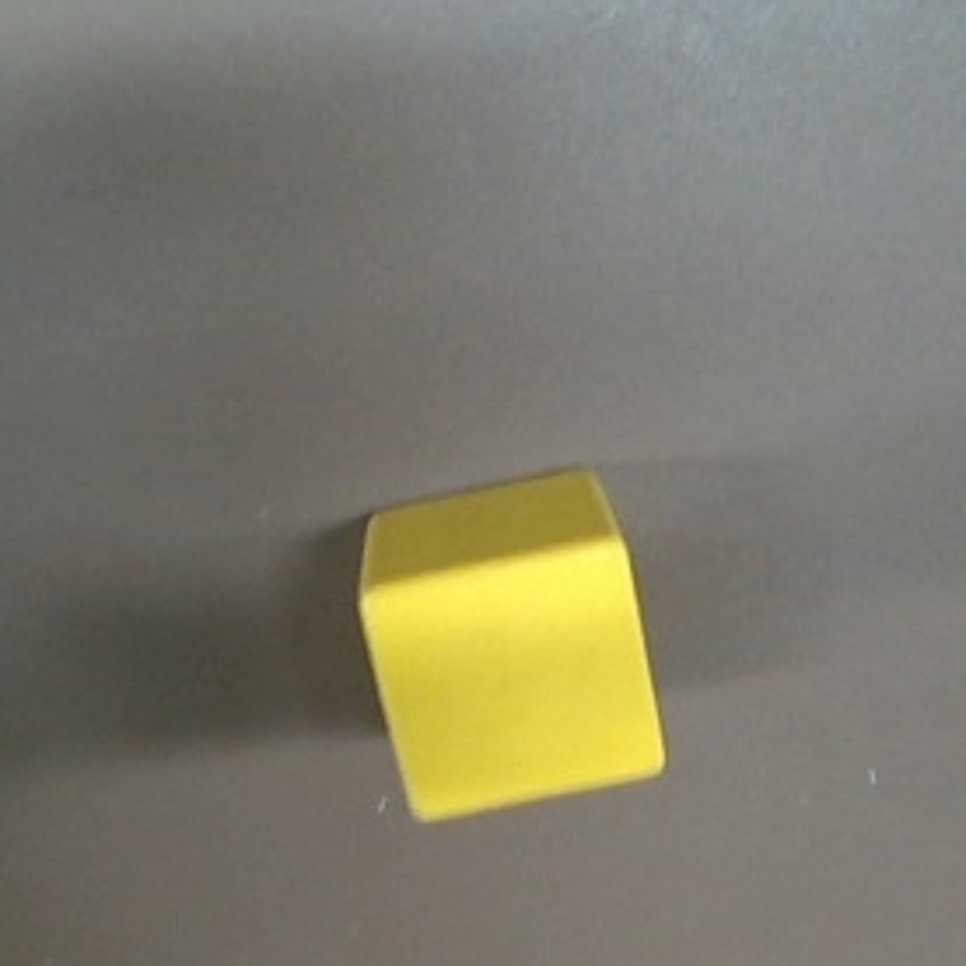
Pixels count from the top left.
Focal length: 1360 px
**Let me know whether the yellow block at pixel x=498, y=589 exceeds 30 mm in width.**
Yes.

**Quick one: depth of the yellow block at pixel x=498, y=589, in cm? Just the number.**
24.9

